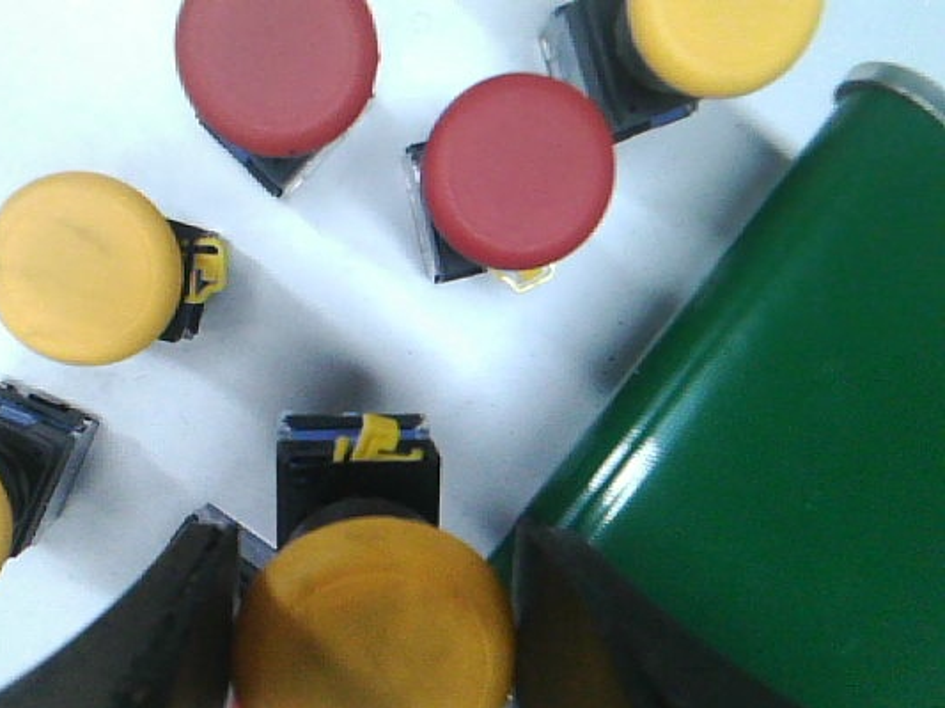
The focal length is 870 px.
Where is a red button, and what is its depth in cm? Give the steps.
Position in the image: (516, 167)
Opposite edges: (517, 75), (517, 268)
Size in the image = 268 - 75 = 193 px
Physical size ≈ 3.7 cm
Depth = focal length × physical size / size in the image = 870 × 3.7 / 193 = 16.7 cm
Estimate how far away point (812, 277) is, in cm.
18.5
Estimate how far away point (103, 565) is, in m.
0.25
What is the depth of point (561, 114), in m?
0.17
